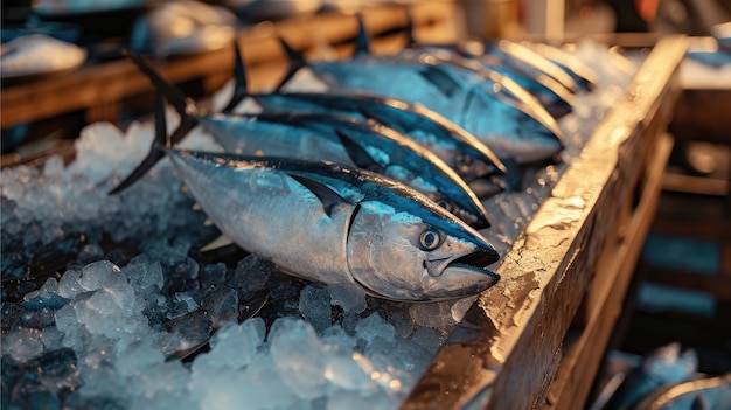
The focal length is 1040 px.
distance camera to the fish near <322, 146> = 1.48 meters
